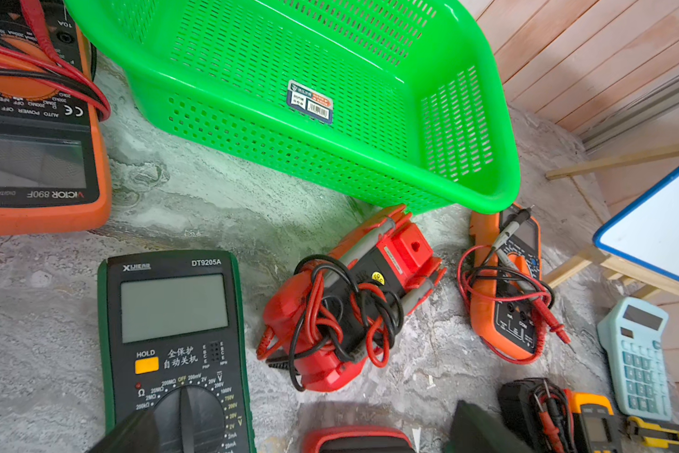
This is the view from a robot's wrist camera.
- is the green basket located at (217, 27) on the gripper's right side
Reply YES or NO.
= NO
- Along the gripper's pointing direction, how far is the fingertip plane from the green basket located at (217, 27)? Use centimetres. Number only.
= 31.2
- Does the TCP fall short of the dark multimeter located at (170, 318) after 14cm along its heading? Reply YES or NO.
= NO
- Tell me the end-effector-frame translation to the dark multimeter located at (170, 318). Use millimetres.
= 84 to the left, then 42 down, then 93 forward
